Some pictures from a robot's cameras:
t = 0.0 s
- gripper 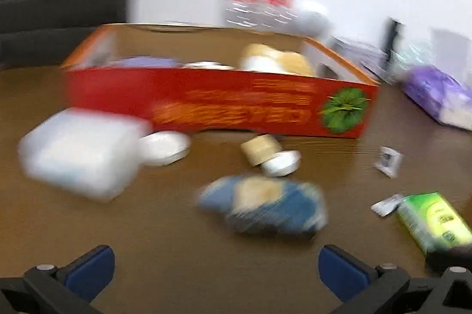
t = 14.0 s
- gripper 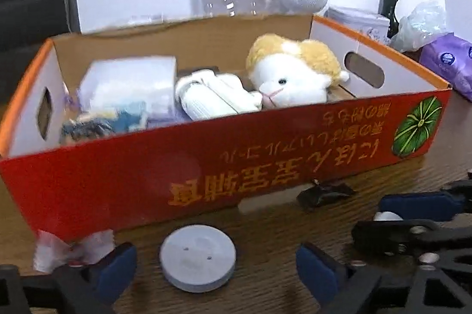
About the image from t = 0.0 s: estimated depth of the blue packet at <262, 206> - 22.7 cm
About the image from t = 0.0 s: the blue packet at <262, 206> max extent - 9.7 cm
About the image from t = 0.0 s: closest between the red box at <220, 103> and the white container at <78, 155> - the white container
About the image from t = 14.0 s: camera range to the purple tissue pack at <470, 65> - 35.0 cm
